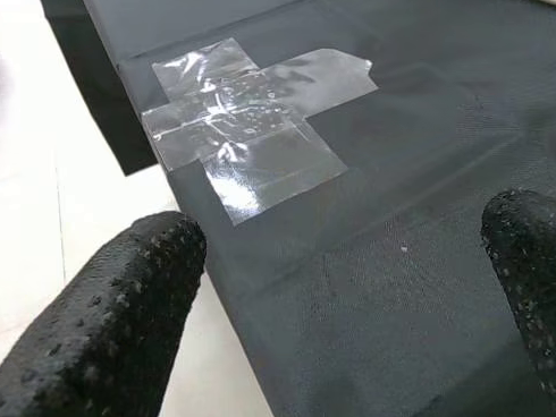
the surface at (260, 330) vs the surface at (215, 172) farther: The surface at (215, 172).
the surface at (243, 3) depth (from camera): 334mm.
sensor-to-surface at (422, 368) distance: 156mm.
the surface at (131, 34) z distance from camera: 337mm.
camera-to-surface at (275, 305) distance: 180mm.
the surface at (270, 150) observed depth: 235mm.
